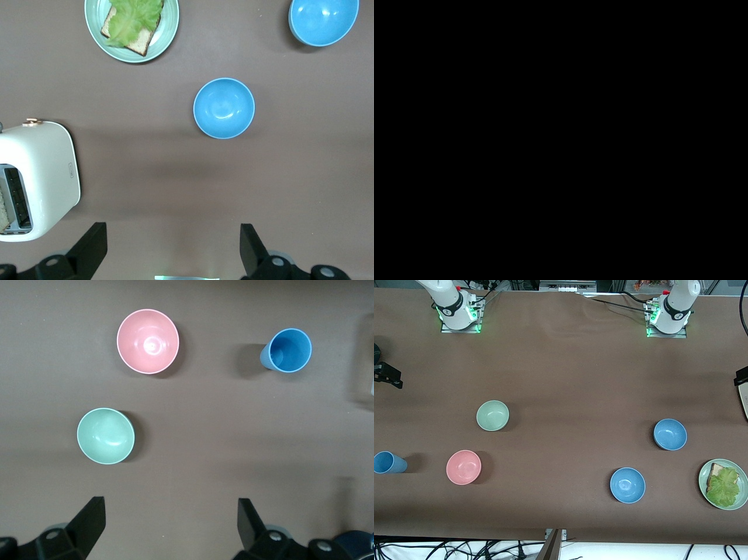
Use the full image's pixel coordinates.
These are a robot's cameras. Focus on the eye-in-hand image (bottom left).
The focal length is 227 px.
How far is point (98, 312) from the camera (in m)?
0.53
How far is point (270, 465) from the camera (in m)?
0.58
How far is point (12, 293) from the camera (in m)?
0.53
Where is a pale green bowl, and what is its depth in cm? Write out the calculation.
Position in the image: (106, 436)
Edges: (77, 436), (134, 436)
Size in pixels = 134 - 77 = 57 px
Actual size: about 13.2 cm
Distance = focal length * actual size / size in pixels = 227 * 13.2 / 57 = 52.6 cm
